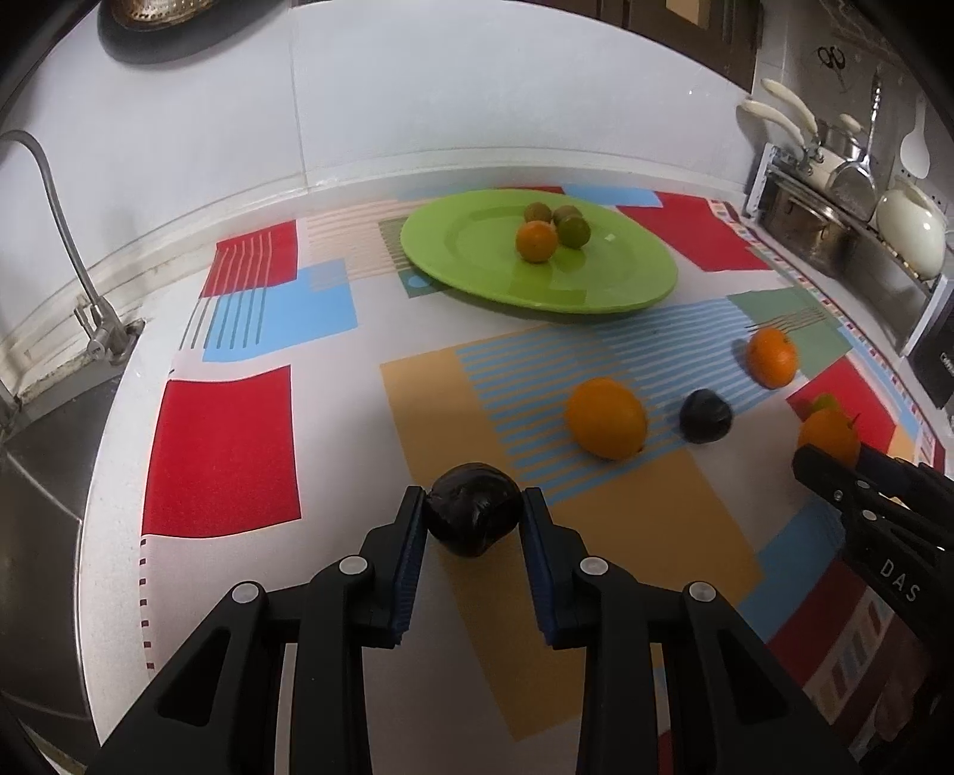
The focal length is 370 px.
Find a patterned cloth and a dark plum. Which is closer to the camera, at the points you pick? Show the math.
Patterned cloth: at (221, 448), depth ≈ 14.9 cm
Dark plum: at (474, 516), depth ≈ 10.1 cm
Comparison: 10.1 < 14.9
Closer to the camera: dark plum
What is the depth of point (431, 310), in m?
0.22
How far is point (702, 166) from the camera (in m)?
0.41
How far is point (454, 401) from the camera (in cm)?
17.7
